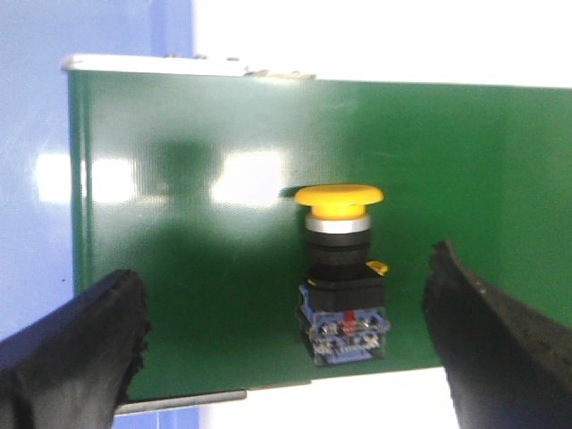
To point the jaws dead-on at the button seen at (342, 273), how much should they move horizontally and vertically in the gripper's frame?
right: 2.5 cm, down: 2.5 cm
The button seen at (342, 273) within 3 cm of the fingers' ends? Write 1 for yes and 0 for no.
0
